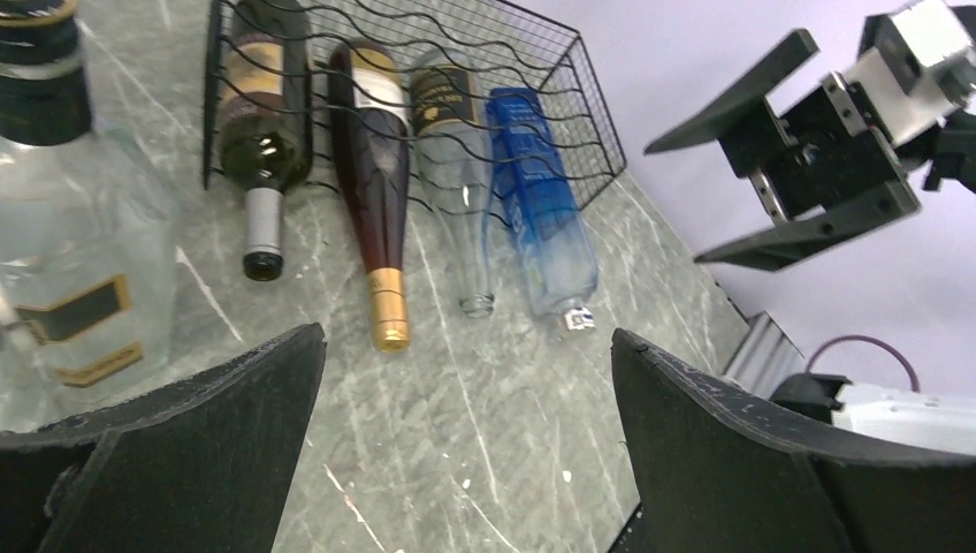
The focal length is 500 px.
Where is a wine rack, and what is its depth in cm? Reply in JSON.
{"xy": [526, 51], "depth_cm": 79.0}
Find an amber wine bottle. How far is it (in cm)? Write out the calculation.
Position in the image: (367, 98)
Edge pixels: (345, 197), (407, 192)
Span in pixels = √((407 − 345)² + (197 − 192)²) = 62 px
Physical span ≈ 5.4 cm
Distance from the camera = focal length × physical span / span in pixels = 500 × 5.4 / 62 = 43.5 cm
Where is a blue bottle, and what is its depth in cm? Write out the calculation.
Position in the image: (533, 189)
Edge pixels: (508, 219), (574, 199)
Span in pixels = √((574 − 508)² + (219 − 199)²) = 69 px
Physical span ≈ 7.5 cm
Distance from the camera = focal length × physical span / span in pixels = 500 × 7.5 / 69 = 54.3 cm
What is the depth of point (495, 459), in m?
0.440
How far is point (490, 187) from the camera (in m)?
0.506
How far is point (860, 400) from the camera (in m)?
0.450
